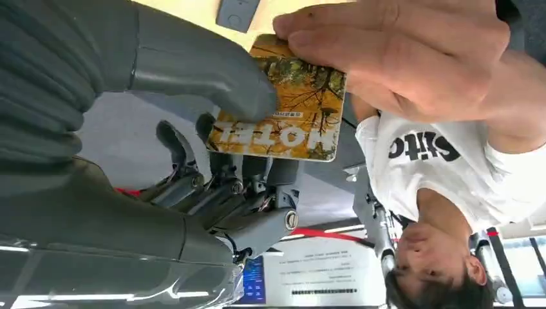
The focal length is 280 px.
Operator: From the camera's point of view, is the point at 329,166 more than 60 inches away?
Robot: yes
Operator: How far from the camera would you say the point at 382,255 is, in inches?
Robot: The camera is 65.1 inches from the point at 382,255.
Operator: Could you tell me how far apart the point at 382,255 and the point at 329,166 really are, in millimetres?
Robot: It comes to 1826 millimetres.
